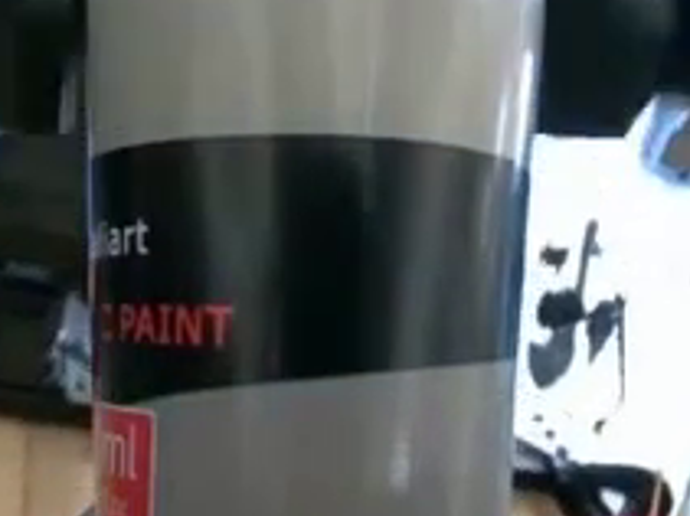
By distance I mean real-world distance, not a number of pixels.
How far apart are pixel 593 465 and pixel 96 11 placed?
2.238 feet

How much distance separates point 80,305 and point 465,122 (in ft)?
1.886

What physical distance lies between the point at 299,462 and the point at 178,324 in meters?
0.012

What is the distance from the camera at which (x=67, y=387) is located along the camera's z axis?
0.620 metres

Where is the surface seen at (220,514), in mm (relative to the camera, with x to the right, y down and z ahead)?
(-8, 17, 69)

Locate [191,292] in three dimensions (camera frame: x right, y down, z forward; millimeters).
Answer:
(-10, 2, 71)

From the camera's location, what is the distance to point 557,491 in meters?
0.725

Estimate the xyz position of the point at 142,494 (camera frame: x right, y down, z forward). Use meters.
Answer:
(-0.014, 0.016, 0.072)

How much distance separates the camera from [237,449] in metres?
0.069

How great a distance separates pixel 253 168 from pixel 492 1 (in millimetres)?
20

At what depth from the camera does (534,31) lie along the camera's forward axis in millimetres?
81

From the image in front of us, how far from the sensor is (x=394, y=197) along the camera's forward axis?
0.071m

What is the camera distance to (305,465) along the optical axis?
0.069 metres

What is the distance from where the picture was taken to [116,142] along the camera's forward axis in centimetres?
7.6

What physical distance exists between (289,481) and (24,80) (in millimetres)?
36

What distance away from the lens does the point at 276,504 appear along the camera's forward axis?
69 millimetres

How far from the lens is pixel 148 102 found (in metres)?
0.073

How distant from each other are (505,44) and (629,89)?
0.058 feet
